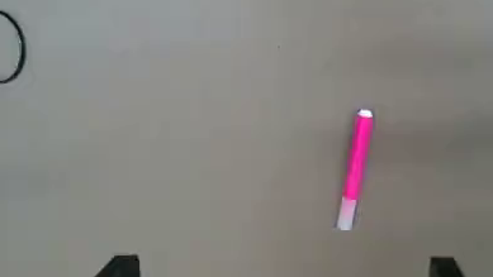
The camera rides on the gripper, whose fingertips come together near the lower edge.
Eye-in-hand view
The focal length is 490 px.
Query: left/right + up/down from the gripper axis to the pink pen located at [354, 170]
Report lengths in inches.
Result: right: 1.8 inches / down: 2.5 inches
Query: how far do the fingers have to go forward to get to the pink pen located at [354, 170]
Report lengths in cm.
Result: ~36.1 centimetres
